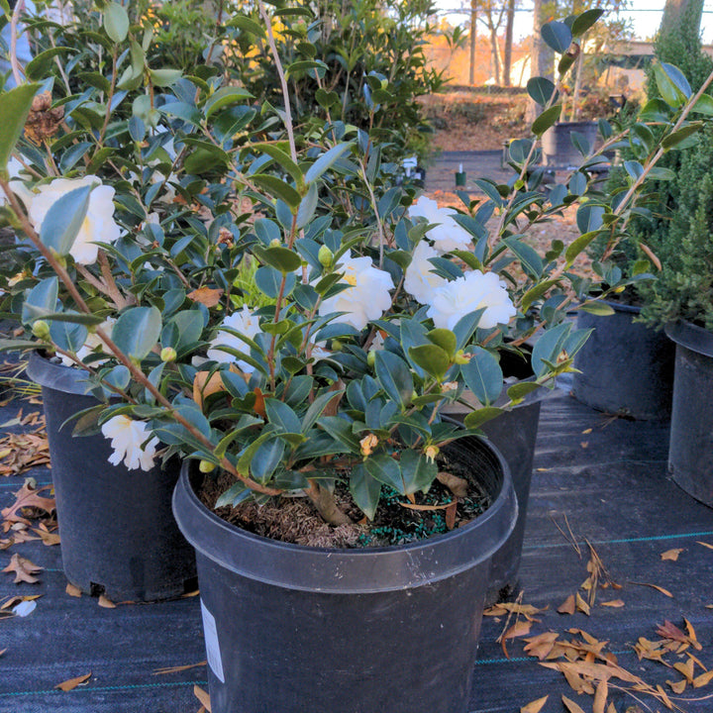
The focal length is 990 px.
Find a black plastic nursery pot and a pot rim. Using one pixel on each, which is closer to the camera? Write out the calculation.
Black plastic nursery pot: at (108, 504), depth ≈ 113.0 cm
Pot rim: at (346, 561), depth ≈ 77.9 cm
Comparison: 77.9 < 113.0
Closer: pot rim
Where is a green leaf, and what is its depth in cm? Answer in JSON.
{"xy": [65, 220], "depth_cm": 65.0}
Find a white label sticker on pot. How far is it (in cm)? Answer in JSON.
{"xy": [212, 643], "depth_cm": 90.7}
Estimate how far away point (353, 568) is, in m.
0.778
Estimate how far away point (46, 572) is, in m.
1.265
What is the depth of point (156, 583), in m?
1.184
